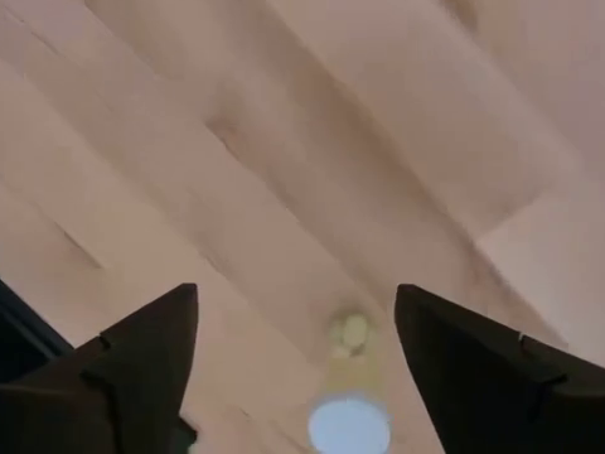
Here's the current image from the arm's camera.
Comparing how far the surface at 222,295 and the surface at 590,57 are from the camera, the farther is the surface at 222,295.
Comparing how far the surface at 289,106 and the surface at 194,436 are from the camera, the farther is the surface at 194,436.
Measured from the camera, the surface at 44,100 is 7.2 inches away.
